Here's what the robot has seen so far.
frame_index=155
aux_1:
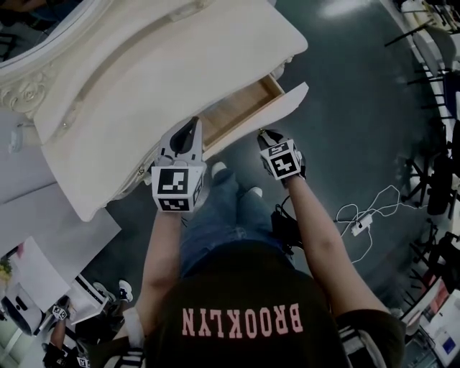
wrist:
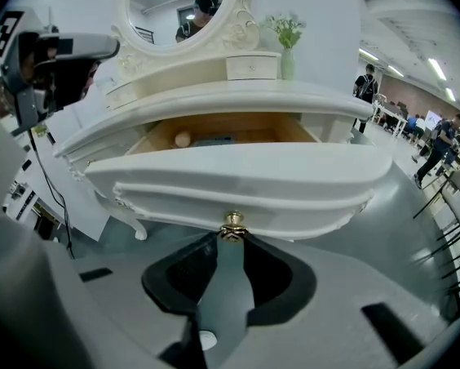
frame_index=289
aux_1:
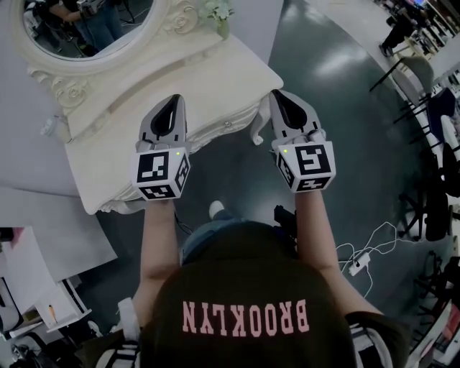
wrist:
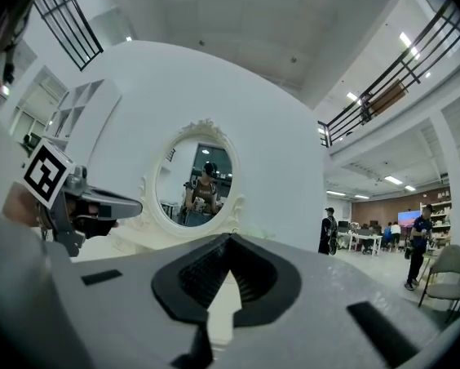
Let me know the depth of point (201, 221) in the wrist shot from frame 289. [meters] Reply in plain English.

About 0.687 m.

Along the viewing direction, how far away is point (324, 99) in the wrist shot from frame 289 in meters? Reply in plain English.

Around 3.094 m.

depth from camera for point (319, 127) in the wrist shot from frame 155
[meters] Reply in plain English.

Estimated at 0.197 m.

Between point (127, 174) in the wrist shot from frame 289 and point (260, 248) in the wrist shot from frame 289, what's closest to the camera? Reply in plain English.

Point (260, 248) in the wrist shot from frame 289, by the look of it.

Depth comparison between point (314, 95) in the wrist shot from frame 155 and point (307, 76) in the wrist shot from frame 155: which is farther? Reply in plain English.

Point (307, 76) in the wrist shot from frame 155 is further.

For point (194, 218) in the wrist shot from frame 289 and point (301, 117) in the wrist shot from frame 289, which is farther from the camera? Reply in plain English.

Point (301, 117) in the wrist shot from frame 289 is the farther one.

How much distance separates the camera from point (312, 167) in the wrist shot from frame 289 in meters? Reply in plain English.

Approximately 0.793 m.

